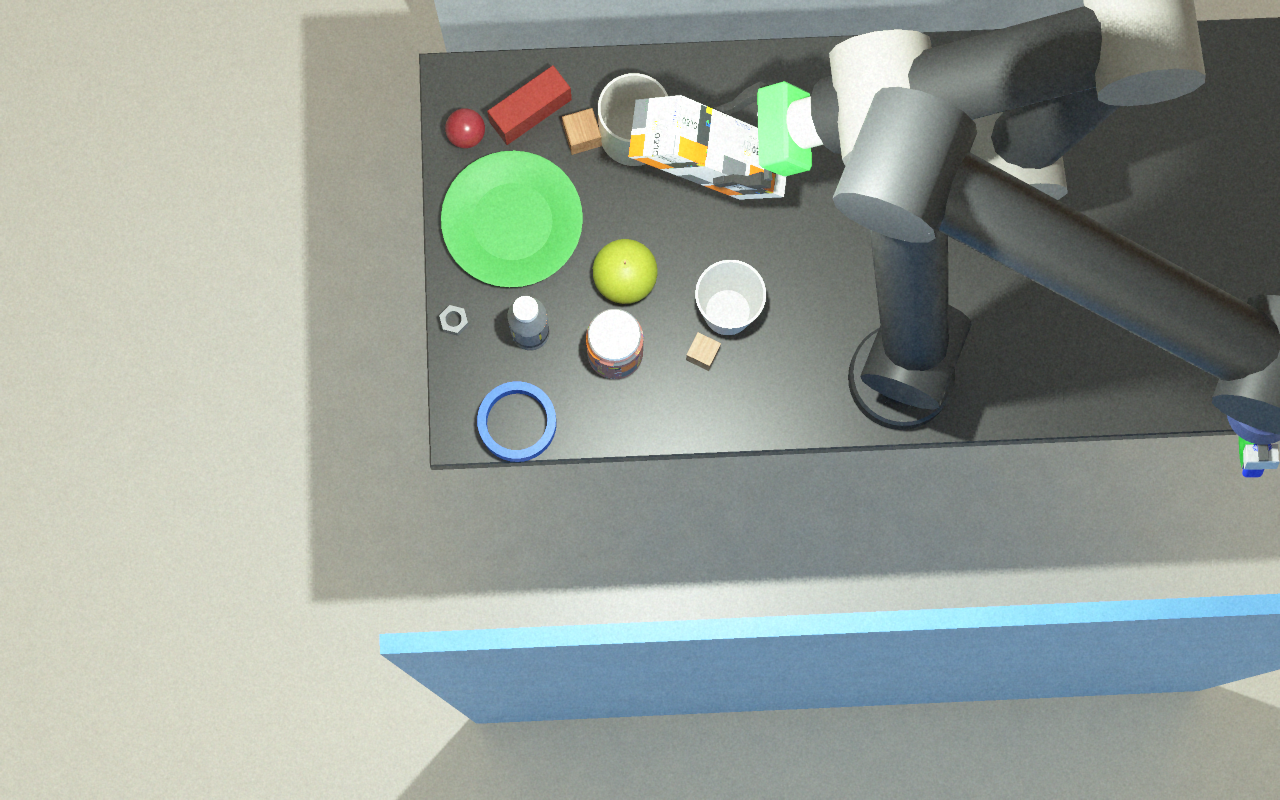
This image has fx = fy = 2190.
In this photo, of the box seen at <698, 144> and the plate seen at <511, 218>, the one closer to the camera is the box.
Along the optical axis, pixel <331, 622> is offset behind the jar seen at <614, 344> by 0.86 m.
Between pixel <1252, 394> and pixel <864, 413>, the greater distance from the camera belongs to pixel <864, 413>.
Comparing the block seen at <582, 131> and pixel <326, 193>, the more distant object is pixel <326, 193>.
